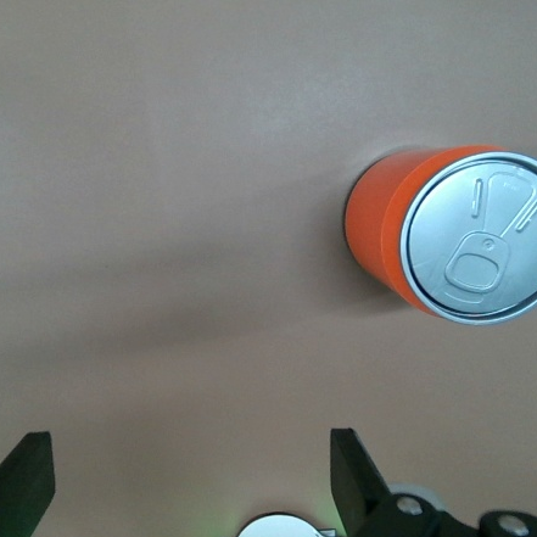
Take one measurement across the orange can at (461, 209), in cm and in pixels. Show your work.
Real size ~ 17.0 cm
Edges: (461, 146), (461, 322)
Size in pixels = 322 - 146 = 176 px
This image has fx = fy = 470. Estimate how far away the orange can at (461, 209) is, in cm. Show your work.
Distance from the camera = focal length * real size / size in pixels = 470 * 17.0 / 176 = 45.4 cm
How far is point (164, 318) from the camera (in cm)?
68.3
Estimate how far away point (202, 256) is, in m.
0.661
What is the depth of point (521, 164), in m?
0.431
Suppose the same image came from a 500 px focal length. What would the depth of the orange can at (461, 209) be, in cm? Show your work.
Distance from the camera = focal length * real size / size in pixels = 500 * 17.0 / 176 = 48.3 cm
